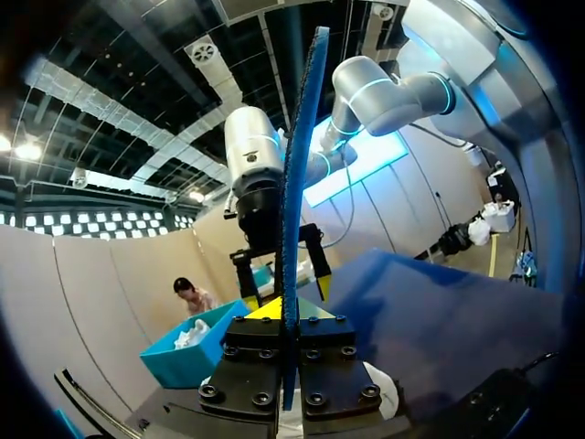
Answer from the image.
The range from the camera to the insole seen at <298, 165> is 0.06 m.
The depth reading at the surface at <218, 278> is 2.65 m.
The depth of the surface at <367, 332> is 0.36 m.
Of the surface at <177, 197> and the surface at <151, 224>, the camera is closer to the surface at <151, 224>.
